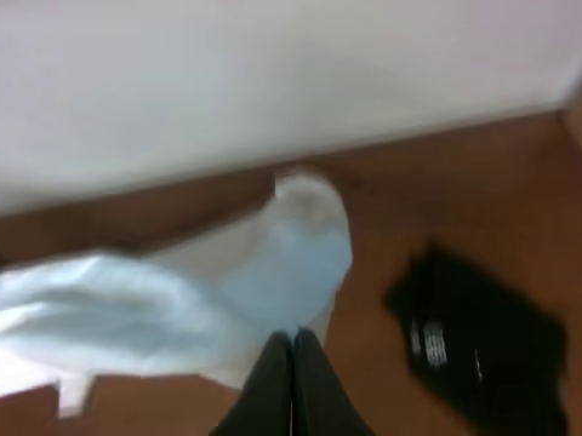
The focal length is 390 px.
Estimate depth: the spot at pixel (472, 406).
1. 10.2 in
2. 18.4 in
2. 18.4 in
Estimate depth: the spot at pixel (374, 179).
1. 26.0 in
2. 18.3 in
1. 26.0 in
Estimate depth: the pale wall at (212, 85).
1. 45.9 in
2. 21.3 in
2. 21.3 in
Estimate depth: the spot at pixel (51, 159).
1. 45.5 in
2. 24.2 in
2. 24.2 in
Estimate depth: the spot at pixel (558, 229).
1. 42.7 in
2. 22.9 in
2. 22.9 in
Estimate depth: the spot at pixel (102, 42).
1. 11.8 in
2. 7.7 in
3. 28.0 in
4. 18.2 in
4. 18.2 in
